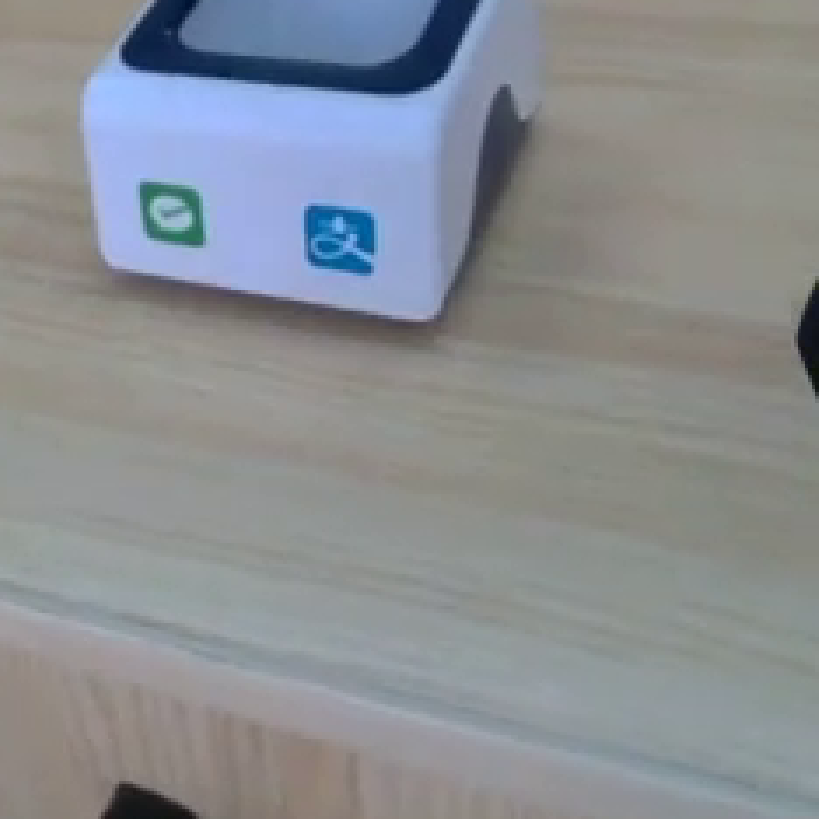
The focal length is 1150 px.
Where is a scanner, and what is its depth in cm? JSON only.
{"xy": [323, 99], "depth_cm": 27.0}
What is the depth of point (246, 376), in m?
0.29
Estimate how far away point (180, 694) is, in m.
0.26
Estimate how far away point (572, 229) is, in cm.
31.8
